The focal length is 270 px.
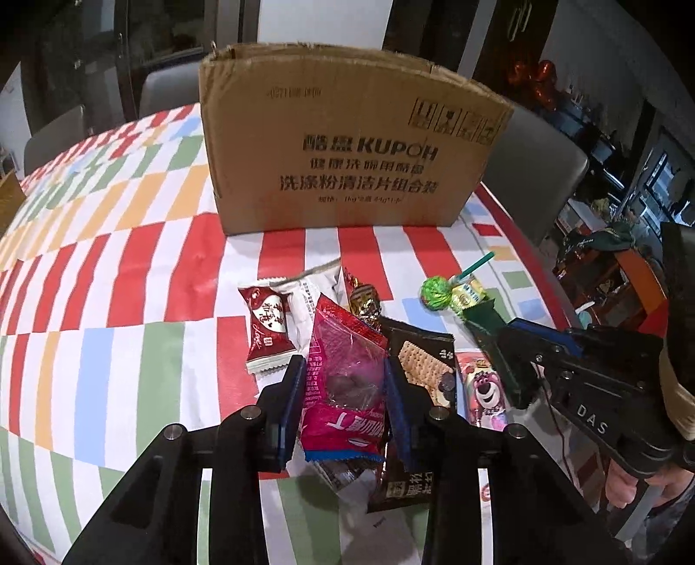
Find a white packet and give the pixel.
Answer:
[313, 291]

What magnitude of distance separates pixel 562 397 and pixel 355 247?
0.189 metres

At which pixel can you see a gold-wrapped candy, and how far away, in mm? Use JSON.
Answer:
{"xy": [365, 300], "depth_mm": 178}

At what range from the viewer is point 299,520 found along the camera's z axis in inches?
4.37

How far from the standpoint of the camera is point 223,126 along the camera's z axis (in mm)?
128

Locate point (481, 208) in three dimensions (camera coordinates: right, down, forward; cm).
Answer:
(17.7, -11.3, 30.1)

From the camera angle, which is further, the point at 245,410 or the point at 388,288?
the point at 388,288

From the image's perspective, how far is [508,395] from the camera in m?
0.165

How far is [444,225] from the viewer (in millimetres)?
261

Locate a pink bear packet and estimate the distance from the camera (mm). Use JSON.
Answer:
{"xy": [482, 391], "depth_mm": 157}

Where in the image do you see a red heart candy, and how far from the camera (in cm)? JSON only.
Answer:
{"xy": [267, 326], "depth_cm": 15.7}

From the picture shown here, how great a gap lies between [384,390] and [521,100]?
2846 mm

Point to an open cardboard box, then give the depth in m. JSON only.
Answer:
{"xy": [348, 152], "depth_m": 0.167}

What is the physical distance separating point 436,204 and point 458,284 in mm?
80

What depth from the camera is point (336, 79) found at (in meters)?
0.117

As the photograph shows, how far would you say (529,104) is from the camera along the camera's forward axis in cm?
153.2

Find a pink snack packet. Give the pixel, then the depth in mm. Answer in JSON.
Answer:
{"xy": [348, 370], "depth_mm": 106}

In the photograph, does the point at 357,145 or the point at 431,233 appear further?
the point at 431,233

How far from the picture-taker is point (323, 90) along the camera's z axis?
0.123 metres

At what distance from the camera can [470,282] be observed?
206 mm

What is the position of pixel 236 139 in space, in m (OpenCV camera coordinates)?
(-0.069, -0.099, 0.139)

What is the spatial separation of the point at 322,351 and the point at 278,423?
4.1 centimetres

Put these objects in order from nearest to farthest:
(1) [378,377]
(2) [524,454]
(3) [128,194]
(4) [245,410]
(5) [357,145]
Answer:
(2) [524,454] → (4) [245,410] → (1) [378,377] → (5) [357,145] → (3) [128,194]
